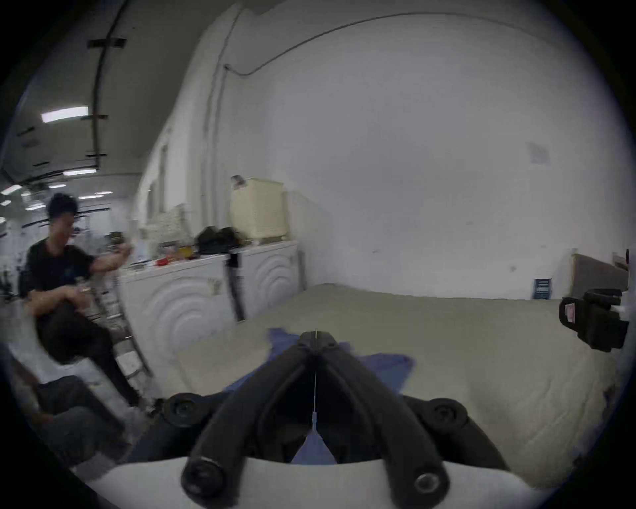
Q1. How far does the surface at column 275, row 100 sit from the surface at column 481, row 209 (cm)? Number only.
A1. 208.2

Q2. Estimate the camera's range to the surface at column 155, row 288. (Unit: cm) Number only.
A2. 58.6

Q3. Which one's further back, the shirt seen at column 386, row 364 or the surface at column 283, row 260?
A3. surface at column 283, row 260

